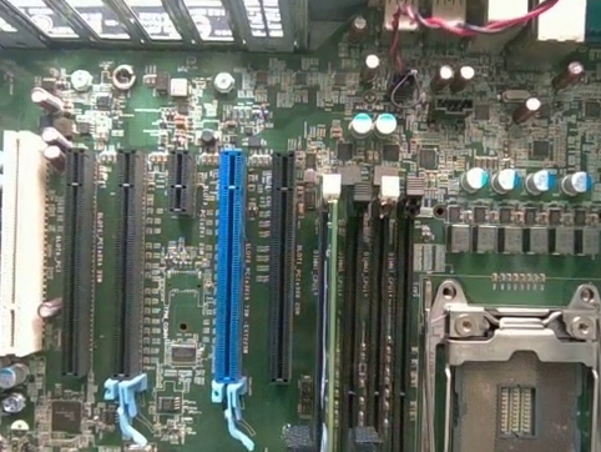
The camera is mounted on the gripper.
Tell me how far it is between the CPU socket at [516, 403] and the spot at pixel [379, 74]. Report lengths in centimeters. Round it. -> 15 cm
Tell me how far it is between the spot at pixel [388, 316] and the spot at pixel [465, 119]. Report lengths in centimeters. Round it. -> 9 cm
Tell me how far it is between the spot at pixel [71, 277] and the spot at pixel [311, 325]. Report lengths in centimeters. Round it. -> 10 cm
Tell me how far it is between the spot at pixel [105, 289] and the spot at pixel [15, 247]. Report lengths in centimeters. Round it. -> 4 cm
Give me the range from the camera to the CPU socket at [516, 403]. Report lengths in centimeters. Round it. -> 19 cm
